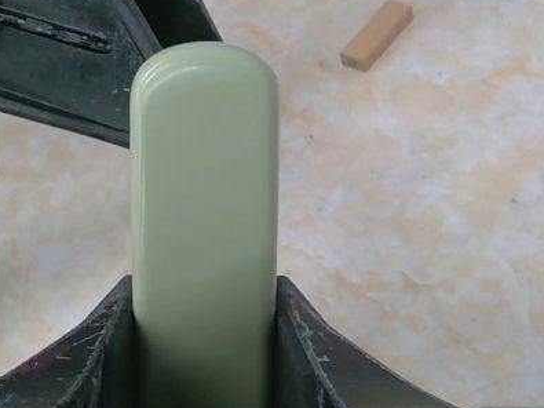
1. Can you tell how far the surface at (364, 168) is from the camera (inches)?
Around 18.5 inches.
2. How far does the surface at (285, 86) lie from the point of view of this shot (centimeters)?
Around 54.5 centimeters.
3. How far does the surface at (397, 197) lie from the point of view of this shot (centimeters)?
Around 44.9 centimeters.
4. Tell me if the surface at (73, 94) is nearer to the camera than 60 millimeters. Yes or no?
No.
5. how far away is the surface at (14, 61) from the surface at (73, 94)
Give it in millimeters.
Around 19 millimeters.
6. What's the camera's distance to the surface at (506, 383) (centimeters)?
Around 35.7 centimeters.
